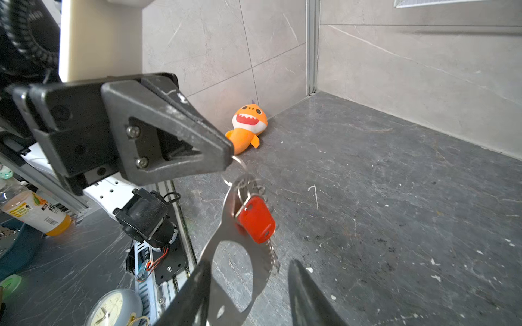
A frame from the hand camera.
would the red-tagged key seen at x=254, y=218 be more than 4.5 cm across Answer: No.
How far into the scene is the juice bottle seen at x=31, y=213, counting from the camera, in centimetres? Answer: 50.0
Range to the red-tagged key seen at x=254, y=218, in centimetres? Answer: 12.5
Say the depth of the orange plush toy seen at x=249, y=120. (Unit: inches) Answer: 24.5
